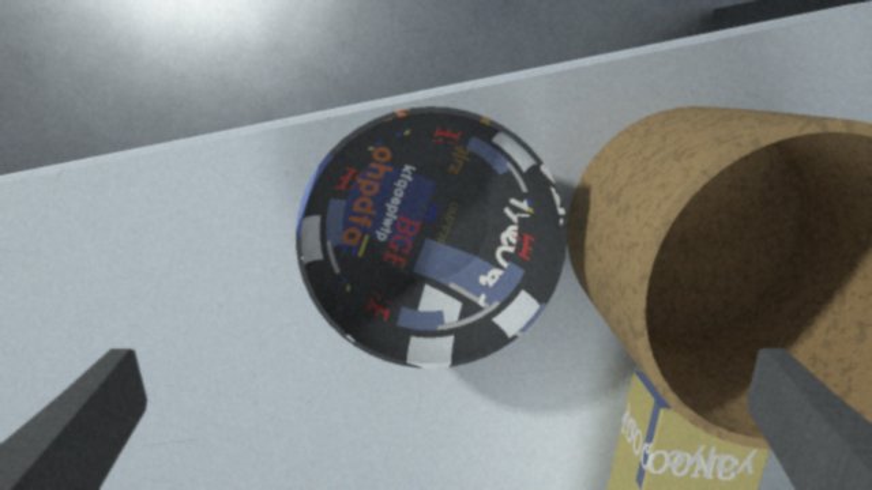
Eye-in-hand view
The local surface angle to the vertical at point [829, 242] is 1 deg.
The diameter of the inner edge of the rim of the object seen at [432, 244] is 87 mm.
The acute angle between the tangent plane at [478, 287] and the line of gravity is 46 deg.
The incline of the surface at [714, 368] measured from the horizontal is 89 deg.
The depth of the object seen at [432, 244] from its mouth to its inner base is 31 mm.
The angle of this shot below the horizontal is 75 deg.
